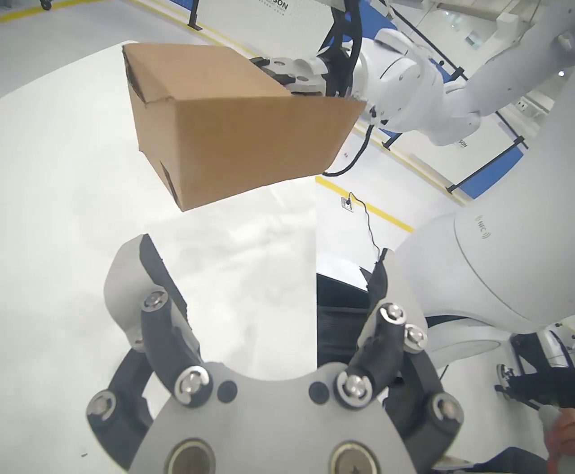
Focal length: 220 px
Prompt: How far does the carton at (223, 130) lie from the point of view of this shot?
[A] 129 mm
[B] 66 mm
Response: [A]

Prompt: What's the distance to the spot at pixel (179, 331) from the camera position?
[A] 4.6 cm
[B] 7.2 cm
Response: [B]

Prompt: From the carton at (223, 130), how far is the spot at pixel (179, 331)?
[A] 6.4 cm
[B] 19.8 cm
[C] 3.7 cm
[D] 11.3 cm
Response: [D]

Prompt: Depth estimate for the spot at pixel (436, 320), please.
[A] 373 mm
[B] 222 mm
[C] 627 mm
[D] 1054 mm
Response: [A]

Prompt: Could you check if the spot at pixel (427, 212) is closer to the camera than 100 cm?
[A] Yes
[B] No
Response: [B]

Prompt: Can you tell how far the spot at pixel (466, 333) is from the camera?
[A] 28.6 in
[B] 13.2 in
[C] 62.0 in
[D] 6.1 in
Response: [B]

